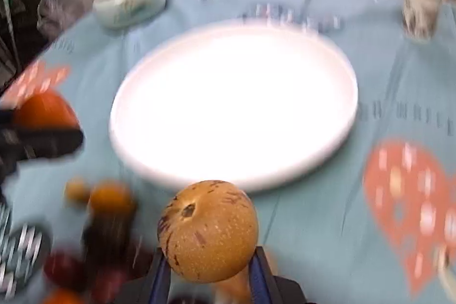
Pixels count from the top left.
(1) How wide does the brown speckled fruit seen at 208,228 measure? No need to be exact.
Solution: 0.04 m
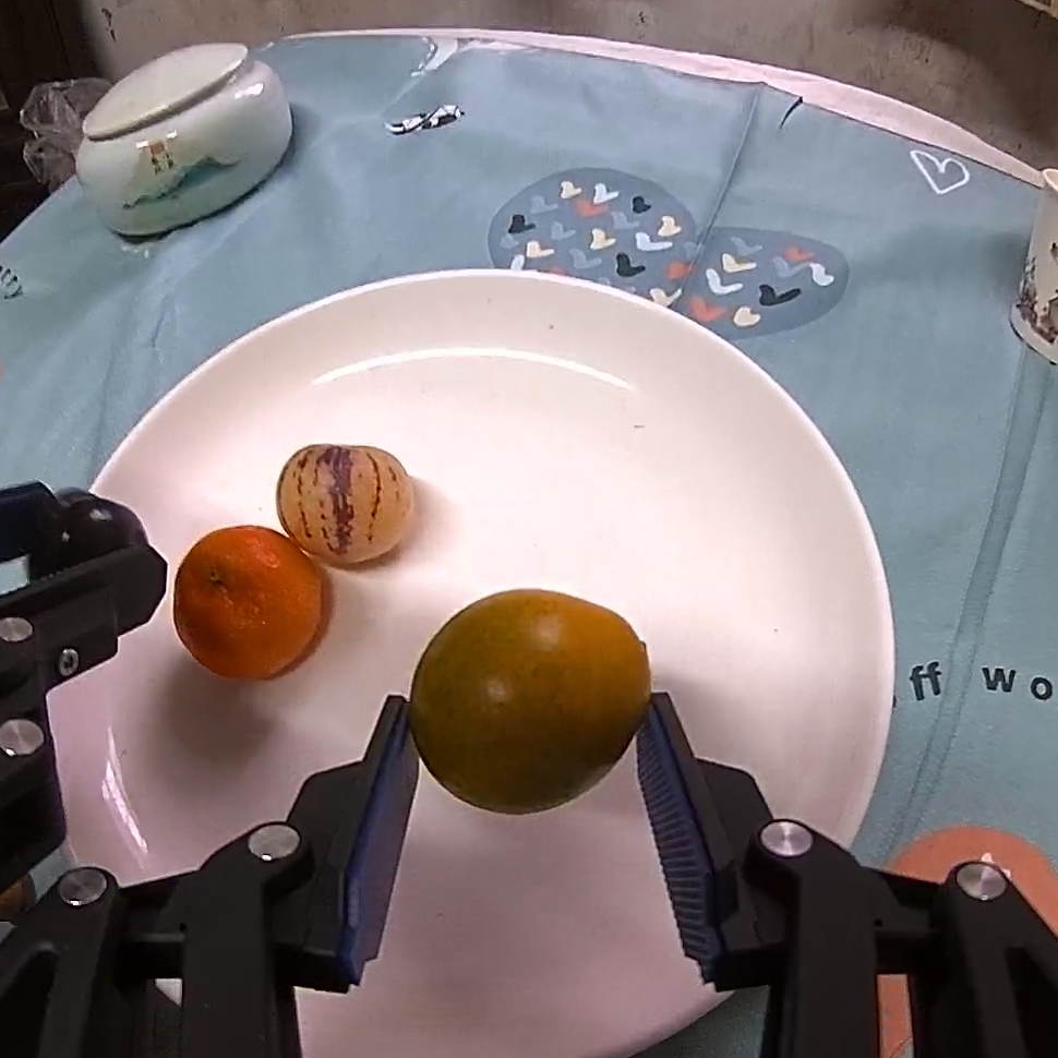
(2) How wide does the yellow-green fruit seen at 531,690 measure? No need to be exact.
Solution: 0.04 m
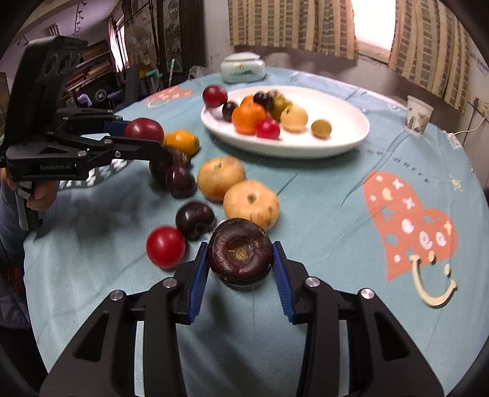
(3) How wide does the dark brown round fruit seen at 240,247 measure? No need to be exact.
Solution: 0.04 m
